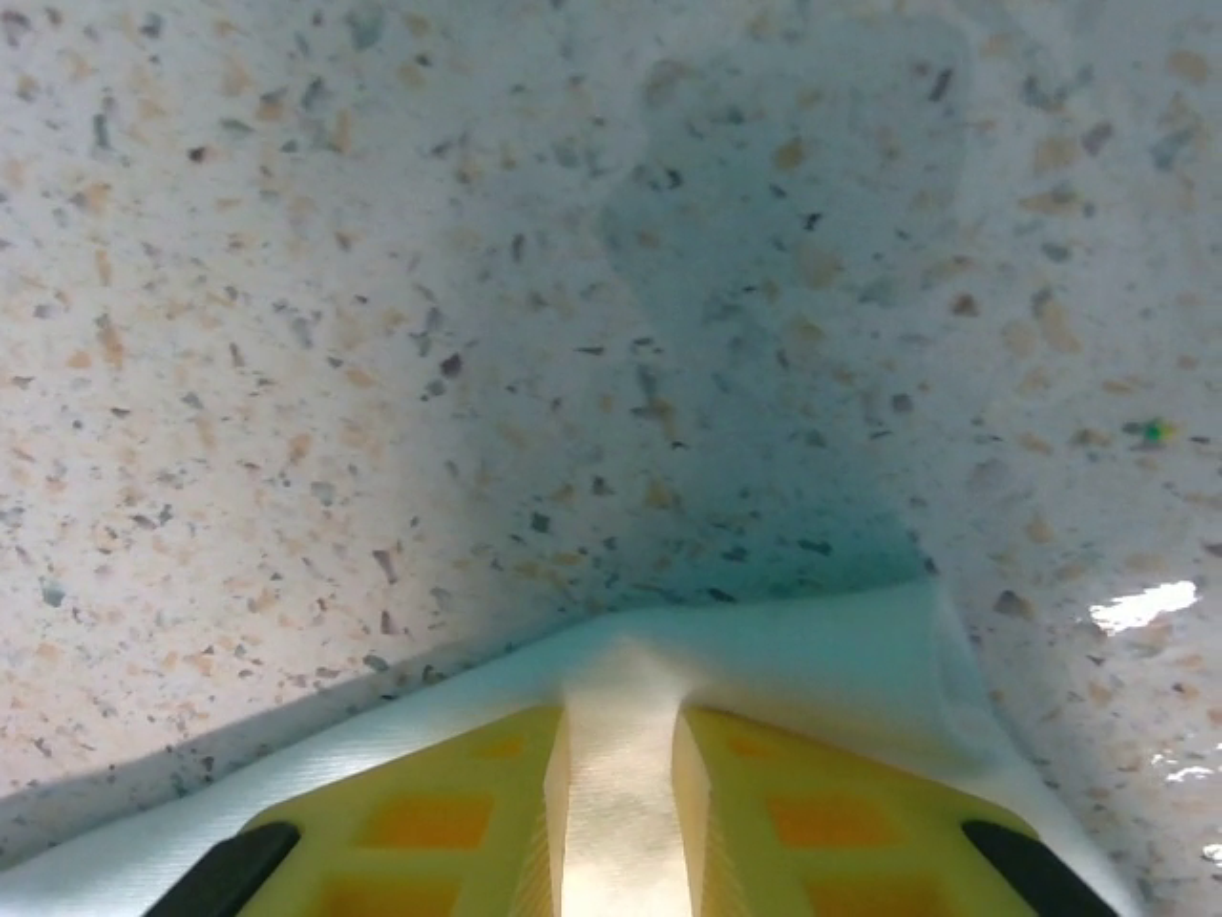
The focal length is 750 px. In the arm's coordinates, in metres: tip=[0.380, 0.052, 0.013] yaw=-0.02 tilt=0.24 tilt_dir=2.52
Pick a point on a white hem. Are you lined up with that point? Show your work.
White hem: pixel (802, 660)
Where the gripper would land: (625, 743)
Gap right in the image ≈ 0.021 m
Gap up in the image ≈ 0.017 m
Image right, in the arm's axes = (cos(yaw), sin(yaw)) = (cos(-0.02), sin(-0.02)) = (1.000, -0.020)
Image up, in the arm's axes = (-sin(yaw), cos(yaw)) = (0.020, 1.000)
Move = gap right · image right + gap up · image up = 0.021 · (1.000, -0.020) + 0.017 · (0.020, 1.000) = (0.021, 0.017) m
Target = tip + move = (0.380, 0.052) + (0.021, 0.017) = (0.401, 0.069) m
Distance to move = √(0.021² + 0.017²) = 0.027 m
Lined up (within 0.02 m)? 0.027 ≥ 0.02, so no
